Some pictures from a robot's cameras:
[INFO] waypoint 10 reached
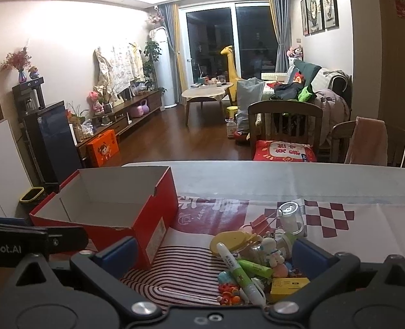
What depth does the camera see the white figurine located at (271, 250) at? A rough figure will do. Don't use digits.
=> Three hundred forty-five millimetres.
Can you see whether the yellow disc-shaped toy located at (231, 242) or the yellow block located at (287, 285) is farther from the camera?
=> The yellow disc-shaped toy.
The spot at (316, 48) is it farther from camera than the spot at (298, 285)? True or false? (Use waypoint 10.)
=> True.
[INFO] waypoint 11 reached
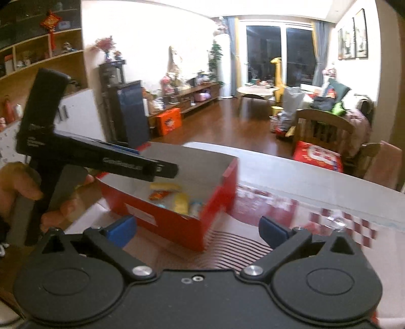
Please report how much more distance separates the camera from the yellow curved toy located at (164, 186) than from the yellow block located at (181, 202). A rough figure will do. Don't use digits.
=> Sixty-six millimetres.
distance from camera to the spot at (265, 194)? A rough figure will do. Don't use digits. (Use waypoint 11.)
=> Four hundred seventy-nine millimetres.
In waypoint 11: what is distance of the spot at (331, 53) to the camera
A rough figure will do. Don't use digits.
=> Two thousand eight hundred fifty-five millimetres.
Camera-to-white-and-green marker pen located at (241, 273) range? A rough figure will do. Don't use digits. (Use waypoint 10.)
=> Three hundred thirty-seven millimetres.
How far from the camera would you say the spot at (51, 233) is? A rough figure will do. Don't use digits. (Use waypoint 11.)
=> Sixty-nine millimetres.
